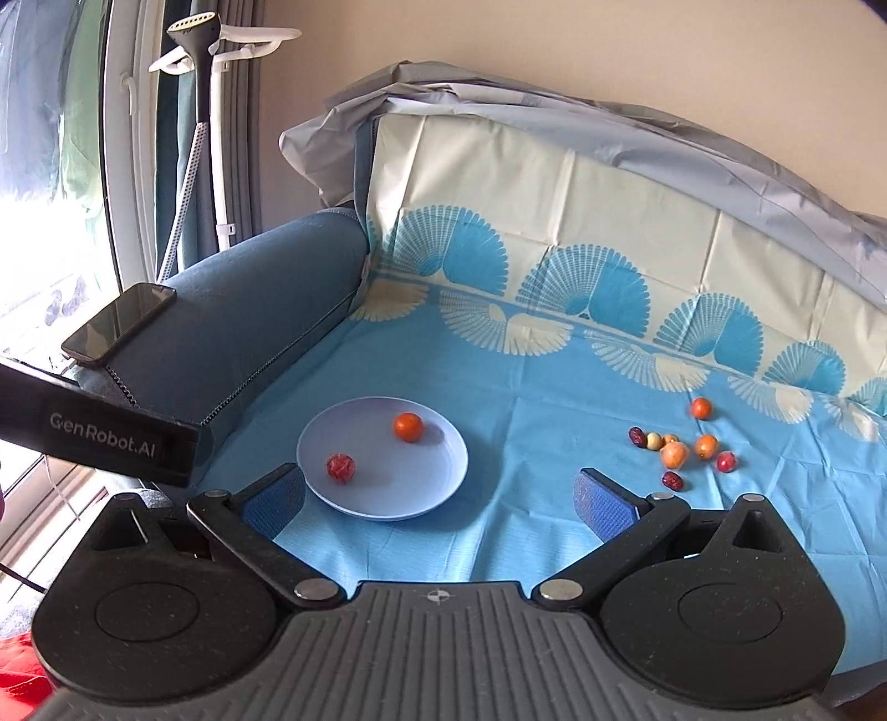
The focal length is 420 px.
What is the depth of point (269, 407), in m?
0.511
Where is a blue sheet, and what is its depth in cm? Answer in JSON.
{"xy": [534, 419], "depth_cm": 57.1}
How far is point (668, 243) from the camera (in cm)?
68.6
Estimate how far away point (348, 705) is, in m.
0.035
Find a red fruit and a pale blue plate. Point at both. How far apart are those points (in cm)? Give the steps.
Red fruit: at (340, 466), depth ≈ 42.9 cm
Pale blue plate: at (398, 481), depth ≈ 45.0 cm
Offset across the image ≈ 6.5 cm
Depth offset = 45.0 - 42.9 = 2.1 cm
Straight-line distance = √(offset across the image² + depth offset²) = √(6.5² + 2.1²) = 6.8 cm
